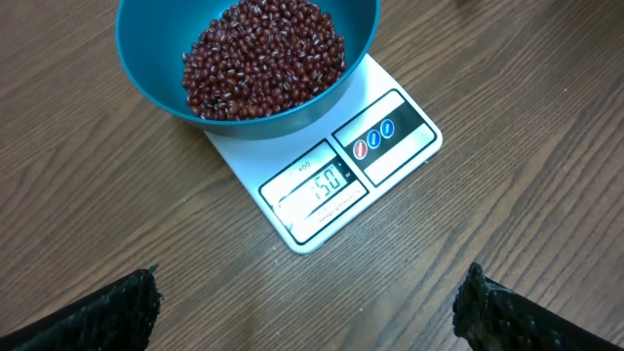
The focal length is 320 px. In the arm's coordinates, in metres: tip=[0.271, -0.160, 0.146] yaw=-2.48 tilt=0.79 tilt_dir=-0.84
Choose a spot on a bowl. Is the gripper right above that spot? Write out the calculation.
Bowl: at (161, 25)
Where the gripper would land: (324, 286)
Error right in the picture ≈ -0.117 m
Error up in the picture ≈ 0.181 m
Picture right, in the arm's axes = (cos(yaw), sin(yaw)) = (cos(-2.48), sin(-2.48)) = (-0.789, -0.614)
Picture up, in the arm's axes = (-sin(yaw), cos(yaw)) = (0.614, -0.789)
Move = error right × picture right + error up × picture up = -0.117 × (-0.789, -0.614) + 0.181 × (0.614, -0.789) = (0.203, -0.071) m
Target = tip + move = (0.271, -0.160) + (0.203, -0.071) = (0.474, -0.231) m
Distance to move = √(0.203² + (-0.071)²) = 0.215 m
Lined up (within 0.02 m)? 0.215 ≥ 0.02, so no
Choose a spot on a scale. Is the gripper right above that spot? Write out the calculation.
Scale: at (315, 174)
Where the gripper would land: (324, 286)
Error right in the picture ≈ -0.007 m
Error up in the picture ≈ 0.084 m
Picture right, in the arm's axes = (cos(yaw), sin(yaw)) = (cos(-2.48), sin(-2.48)) = (-0.789, -0.614)
Picture up, in the arm's axes = (-sin(yaw), cos(yaw)) = (0.614, -0.789)
Move = error right × picture right + error up × picture up = -0.007 × (-0.789, -0.614) + 0.084 × (0.614, -0.789) = (0.057, -0.062) m
Target = tip + move = (0.271, -0.160) + (0.057, -0.062) = (0.328, -0.222) m
Distance to move = √(0.057² + (-0.062)²) = 0.084 m
Lined up (within 0.02 m)? 0.084 ≥ 0.02, so no
